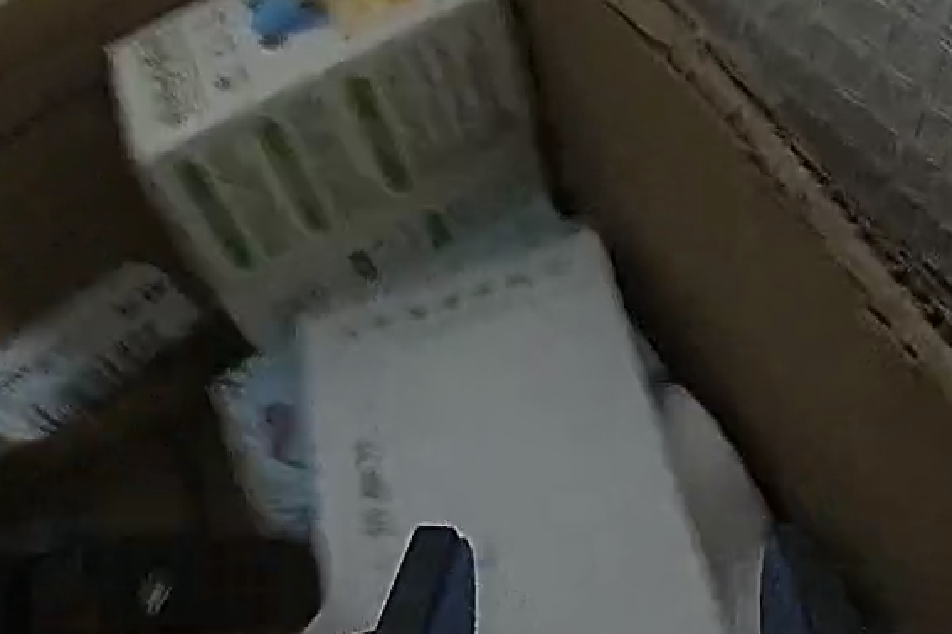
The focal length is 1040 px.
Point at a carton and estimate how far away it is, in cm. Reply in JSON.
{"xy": [317, 142], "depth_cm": 21.4}
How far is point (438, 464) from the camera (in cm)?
21.1
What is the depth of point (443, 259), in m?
0.245
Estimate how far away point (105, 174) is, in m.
0.250
